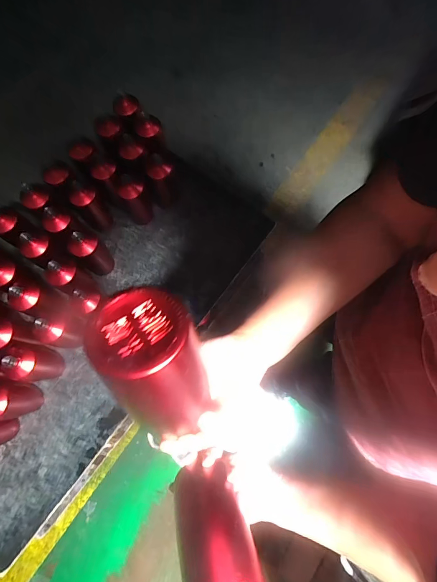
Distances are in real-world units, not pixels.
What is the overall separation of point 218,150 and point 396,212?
3.752ft

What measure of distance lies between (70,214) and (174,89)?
0.988m

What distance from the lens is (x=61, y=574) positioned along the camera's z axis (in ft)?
3.437

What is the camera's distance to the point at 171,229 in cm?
102.1

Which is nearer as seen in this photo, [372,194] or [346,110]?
[372,194]

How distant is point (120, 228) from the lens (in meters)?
1.007

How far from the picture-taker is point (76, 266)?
93.0cm

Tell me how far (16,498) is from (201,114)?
1.647 metres

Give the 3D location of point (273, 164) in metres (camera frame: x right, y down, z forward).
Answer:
(0.255, -0.584, 1.471)

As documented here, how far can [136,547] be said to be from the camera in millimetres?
1092

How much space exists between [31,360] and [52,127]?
94.1 centimetres

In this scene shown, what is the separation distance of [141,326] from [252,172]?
133.5 centimetres

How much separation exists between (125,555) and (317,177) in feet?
5.606

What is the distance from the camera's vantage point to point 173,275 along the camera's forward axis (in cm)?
98.3

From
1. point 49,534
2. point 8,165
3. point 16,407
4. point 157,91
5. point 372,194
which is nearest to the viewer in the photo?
point 372,194

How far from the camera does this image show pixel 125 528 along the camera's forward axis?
1.102 metres

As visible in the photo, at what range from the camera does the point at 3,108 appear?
44.75 inches

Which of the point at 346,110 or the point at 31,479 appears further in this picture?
the point at 346,110

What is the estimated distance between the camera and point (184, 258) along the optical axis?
100.2 centimetres

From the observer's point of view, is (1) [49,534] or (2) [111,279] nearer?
(2) [111,279]

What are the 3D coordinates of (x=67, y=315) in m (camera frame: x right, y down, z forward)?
(-0.411, 0.066, 0.871)

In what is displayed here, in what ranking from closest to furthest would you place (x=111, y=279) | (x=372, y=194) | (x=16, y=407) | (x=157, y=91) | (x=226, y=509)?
(x=372, y=194) → (x=226, y=509) → (x=16, y=407) → (x=111, y=279) → (x=157, y=91)

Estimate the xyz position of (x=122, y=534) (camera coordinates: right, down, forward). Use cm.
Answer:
(-32.9, 83.4, 109.3)
